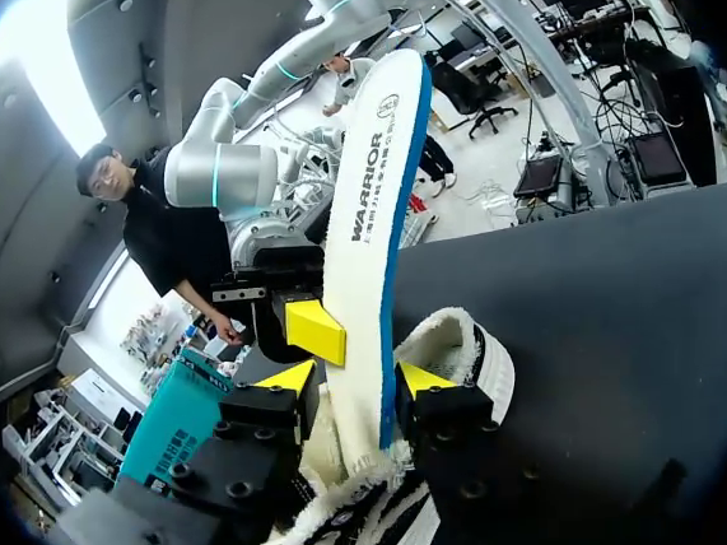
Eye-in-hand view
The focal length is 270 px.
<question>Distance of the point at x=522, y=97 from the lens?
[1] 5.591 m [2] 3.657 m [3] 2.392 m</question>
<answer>[3] 2.392 m</answer>
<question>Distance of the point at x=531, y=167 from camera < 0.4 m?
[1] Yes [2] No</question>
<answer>[2] No</answer>
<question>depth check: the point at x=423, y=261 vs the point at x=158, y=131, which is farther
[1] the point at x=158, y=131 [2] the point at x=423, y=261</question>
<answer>[1] the point at x=158, y=131</answer>
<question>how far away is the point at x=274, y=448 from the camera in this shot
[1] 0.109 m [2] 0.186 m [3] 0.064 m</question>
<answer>[3] 0.064 m</answer>
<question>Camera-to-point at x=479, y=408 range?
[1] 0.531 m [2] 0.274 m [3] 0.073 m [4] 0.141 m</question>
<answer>[3] 0.073 m</answer>
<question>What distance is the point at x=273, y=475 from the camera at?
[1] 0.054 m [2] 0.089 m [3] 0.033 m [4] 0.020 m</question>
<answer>[1] 0.054 m</answer>
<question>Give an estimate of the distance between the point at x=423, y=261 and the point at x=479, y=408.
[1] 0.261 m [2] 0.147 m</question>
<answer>[1] 0.261 m</answer>
